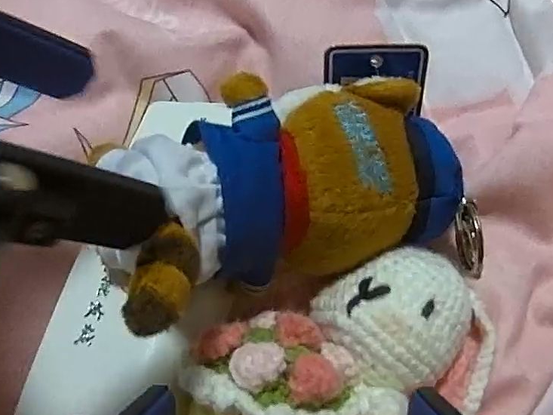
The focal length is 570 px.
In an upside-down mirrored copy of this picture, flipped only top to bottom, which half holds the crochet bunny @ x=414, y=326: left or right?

Right

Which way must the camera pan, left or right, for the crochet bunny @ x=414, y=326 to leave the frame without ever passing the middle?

Left

